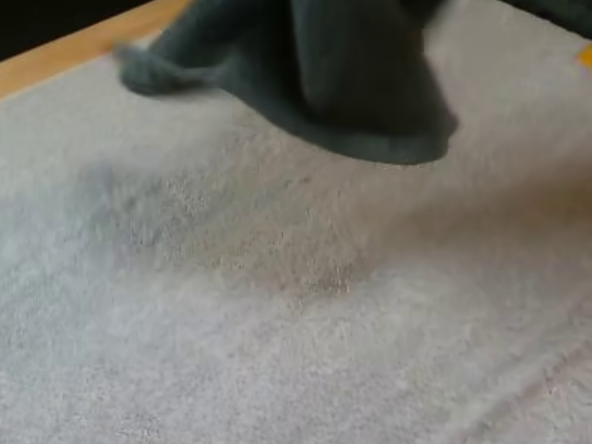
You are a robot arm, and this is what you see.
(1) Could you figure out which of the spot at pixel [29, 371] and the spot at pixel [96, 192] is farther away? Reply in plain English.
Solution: Probably the spot at pixel [96, 192].
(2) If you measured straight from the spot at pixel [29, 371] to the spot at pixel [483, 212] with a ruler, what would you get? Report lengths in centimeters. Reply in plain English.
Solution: About 23.8 cm.
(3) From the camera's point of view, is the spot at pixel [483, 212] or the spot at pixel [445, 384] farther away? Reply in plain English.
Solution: My answer is the spot at pixel [483, 212].
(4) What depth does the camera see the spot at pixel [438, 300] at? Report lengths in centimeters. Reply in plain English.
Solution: The spot at pixel [438, 300] sits about 43.2 cm away.
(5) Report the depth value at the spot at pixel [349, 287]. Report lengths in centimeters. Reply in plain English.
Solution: Close to 43.8 cm.
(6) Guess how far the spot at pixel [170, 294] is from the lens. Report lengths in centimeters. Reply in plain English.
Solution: I'd say 43.6 cm.
